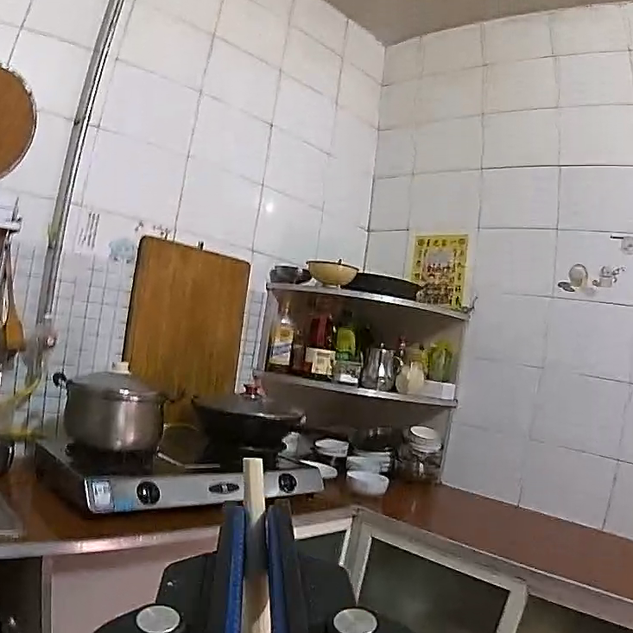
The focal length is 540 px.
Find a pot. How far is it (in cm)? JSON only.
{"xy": [112, 411], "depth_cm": 119.3}
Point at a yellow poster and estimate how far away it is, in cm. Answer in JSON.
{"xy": [438, 256], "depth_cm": 201.0}
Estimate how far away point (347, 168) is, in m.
2.159
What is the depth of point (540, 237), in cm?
167.9
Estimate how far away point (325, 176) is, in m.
2.075
